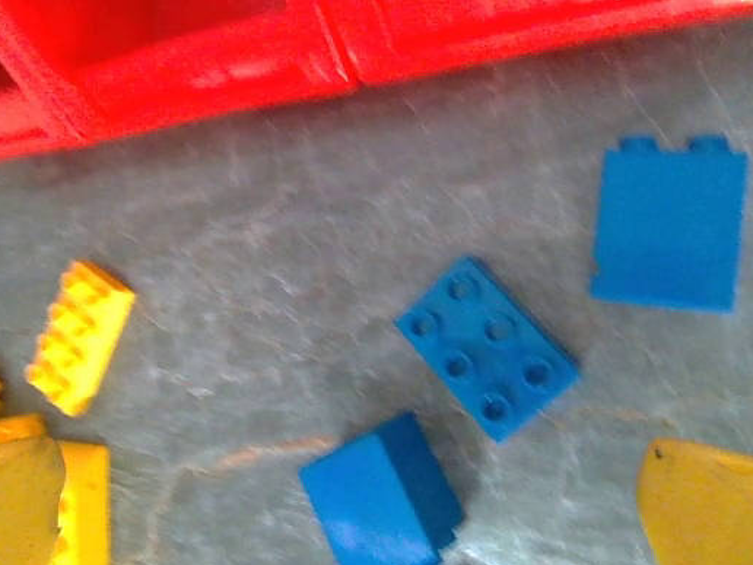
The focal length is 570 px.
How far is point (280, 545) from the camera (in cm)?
21.6
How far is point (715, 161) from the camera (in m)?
0.14
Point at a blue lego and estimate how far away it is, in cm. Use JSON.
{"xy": [388, 508], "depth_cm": 16.5}
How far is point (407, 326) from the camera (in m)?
0.18
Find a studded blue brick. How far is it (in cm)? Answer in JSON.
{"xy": [667, 248], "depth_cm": 13.8}
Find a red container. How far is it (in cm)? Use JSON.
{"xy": [142, 19], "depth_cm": 24.8}
